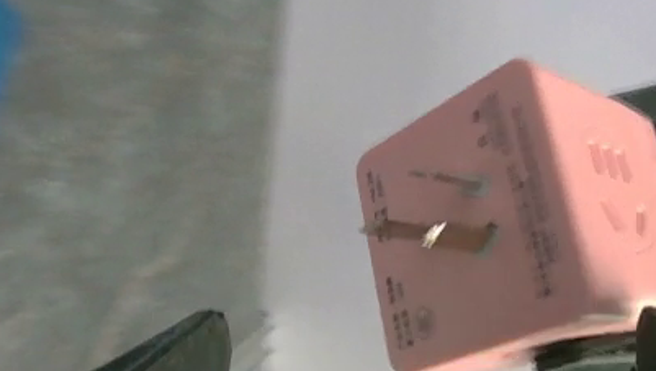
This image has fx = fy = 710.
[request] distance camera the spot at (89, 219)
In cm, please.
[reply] 44.6 centimeters
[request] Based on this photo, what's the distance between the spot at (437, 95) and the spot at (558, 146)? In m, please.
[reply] 0.647 meters
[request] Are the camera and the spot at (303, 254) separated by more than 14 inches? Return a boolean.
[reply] True
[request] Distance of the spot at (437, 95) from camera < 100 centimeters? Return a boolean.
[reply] True
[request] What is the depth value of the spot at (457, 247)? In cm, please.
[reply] 15.8 centimeters
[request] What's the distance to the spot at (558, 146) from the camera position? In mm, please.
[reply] 143 millimeters
